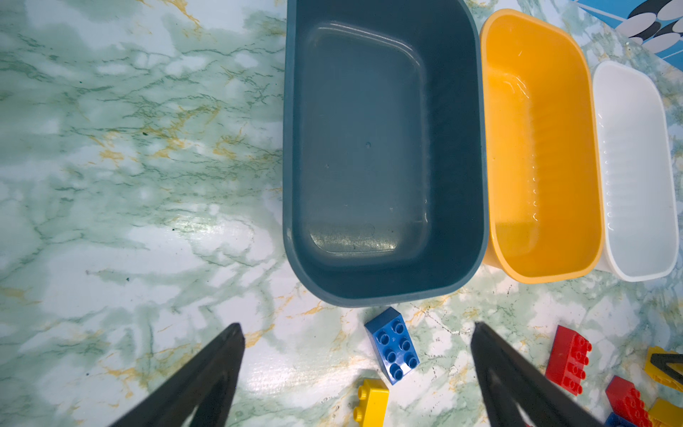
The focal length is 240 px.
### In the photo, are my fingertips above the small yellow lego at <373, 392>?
yes

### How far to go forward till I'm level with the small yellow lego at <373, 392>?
0.054 metres

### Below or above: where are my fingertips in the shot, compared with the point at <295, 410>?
above

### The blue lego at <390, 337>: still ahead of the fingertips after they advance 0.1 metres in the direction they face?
no

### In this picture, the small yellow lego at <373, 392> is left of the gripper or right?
right

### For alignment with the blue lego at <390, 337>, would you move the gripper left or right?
right

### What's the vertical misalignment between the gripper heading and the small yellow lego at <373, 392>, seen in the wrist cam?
down: 0.147 metres

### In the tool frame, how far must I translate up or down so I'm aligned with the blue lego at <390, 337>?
down: 0.109 metres

